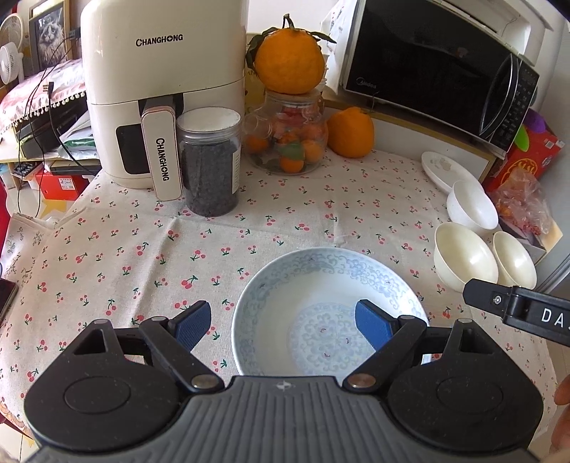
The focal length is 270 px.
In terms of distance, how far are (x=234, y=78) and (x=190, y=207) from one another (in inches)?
7.11

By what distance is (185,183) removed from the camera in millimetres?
303

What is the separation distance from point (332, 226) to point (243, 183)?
0.145 metres

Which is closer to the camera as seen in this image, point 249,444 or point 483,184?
point 249,444

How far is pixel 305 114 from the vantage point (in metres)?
0.362

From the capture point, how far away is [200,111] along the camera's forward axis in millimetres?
275

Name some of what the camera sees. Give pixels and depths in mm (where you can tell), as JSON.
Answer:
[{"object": "cream air fryer", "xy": [156, 89], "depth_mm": 242}, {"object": "smaller cream bowl", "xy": [514, 259]}, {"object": "blue-patterned deep plate", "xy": [314, 295], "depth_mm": 254}, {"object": "white plate", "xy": [440, 169], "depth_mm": 531}, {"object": "white bowl", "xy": [472, 206], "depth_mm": 414}, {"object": "large cream bowl", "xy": [463, 258], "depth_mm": 331}]

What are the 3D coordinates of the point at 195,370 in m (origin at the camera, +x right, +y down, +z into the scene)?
(-0.024, 0.036, 0.064)

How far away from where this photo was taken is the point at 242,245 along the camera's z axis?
0.304 meters

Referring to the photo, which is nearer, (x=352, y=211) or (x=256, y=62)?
(x=256, y=62)

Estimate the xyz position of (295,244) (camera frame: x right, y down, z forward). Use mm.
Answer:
(15, 3, 315)

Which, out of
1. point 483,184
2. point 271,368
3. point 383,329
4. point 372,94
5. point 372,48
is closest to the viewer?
point 383,329

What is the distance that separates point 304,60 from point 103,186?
34.6 centimetres

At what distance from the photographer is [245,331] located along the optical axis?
210 millimetres

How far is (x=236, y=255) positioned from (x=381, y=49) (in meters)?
0.433

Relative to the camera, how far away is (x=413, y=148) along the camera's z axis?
0.541m

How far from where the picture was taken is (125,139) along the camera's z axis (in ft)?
0.903

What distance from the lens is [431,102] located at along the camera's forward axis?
1.380 ft
